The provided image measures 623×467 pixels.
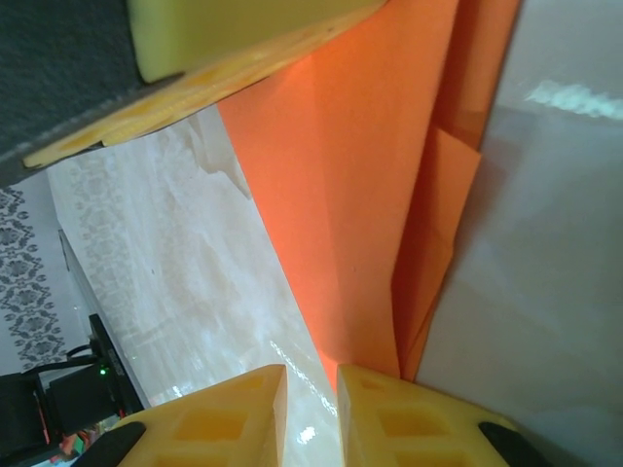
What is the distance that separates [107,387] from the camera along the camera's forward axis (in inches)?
16.13

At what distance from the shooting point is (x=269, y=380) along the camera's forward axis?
0.08m

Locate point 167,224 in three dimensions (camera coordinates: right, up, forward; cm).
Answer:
(-6.9, 0.6, 18.2)

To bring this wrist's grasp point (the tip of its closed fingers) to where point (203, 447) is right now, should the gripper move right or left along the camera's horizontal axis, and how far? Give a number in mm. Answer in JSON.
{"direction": "left", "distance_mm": 17}

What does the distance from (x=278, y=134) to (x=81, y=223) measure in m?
0.39

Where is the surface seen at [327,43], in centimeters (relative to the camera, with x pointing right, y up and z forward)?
(0.3, 3.9, 7.6)

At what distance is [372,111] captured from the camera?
2.85 inches

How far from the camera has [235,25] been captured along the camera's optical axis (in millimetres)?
39

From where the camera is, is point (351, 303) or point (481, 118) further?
point (351, 303)

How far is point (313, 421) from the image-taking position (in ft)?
0.39

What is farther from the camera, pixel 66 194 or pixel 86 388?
pixel 66 194

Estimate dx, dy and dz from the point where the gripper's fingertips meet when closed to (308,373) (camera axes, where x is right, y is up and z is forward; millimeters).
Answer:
(-2, -5, 20)

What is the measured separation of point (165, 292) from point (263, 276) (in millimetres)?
114

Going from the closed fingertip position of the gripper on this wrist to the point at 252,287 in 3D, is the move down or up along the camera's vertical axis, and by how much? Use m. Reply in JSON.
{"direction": "up", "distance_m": 0.019}

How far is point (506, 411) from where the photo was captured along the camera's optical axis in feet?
0.21

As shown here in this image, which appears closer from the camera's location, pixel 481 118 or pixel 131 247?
pixel 481 118

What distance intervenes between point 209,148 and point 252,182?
28 mm

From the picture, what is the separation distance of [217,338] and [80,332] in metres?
0.66

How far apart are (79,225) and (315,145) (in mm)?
416

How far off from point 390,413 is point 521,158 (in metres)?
0.05

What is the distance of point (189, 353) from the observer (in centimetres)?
20.5

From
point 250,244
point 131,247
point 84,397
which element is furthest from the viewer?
point 84,397

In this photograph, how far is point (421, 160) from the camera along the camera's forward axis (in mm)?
66

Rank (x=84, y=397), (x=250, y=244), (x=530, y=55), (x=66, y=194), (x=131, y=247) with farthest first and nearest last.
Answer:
1. (x=66, y=194)
2. (x=84, y=397)
3. (x=131, y=247)
4. (x=250, y=244)
5. (x=530, y=55)

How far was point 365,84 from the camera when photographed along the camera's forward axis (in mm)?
72

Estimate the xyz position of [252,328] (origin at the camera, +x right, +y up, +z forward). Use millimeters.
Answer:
(-21, -32, 136)

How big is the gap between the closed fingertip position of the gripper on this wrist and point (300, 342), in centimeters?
2.1
